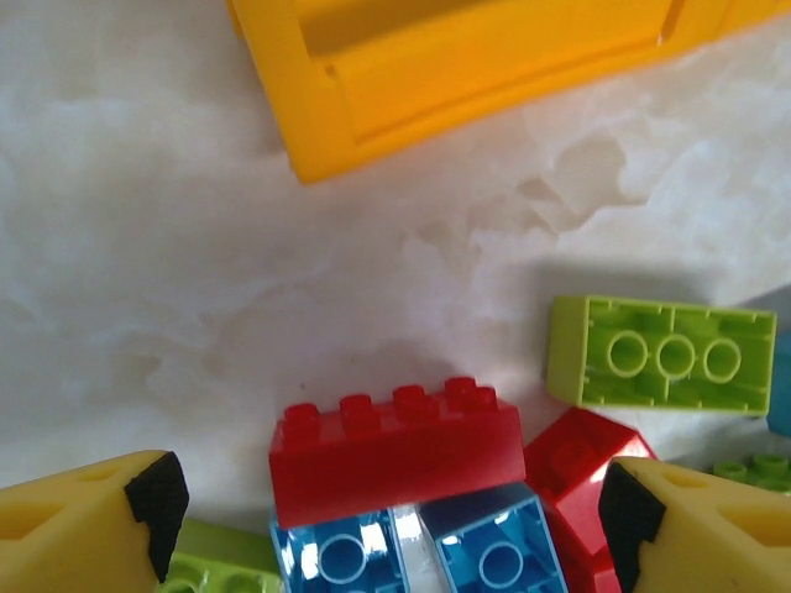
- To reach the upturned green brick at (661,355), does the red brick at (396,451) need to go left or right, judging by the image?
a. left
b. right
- b
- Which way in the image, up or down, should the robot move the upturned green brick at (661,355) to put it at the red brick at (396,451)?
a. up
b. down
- b
